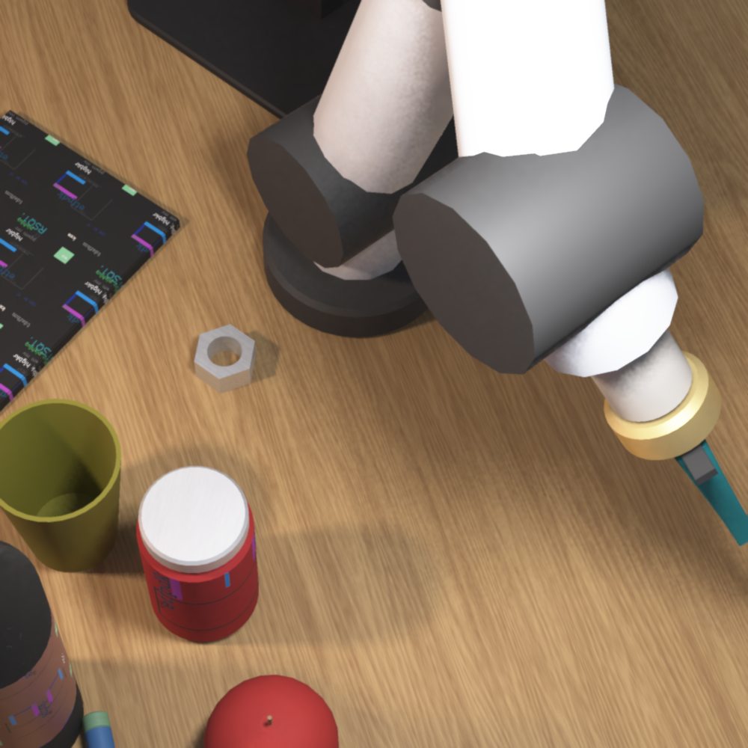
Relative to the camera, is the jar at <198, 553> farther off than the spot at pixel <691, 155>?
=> no
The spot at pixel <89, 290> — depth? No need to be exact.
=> Approximately 122 centimeters.
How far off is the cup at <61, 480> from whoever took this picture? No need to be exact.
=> I'd estimate 113 centimeters.
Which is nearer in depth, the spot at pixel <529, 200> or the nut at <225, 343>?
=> Pretty sure it's the spot at pixel <529, 200>.
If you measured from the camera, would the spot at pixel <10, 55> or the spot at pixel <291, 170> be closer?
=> The nearer one is the spot at pixel <291, 170>.
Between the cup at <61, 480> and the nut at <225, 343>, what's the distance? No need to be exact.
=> approx 15 centimeters
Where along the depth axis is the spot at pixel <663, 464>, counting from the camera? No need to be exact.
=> Depth: 117 centimeters.
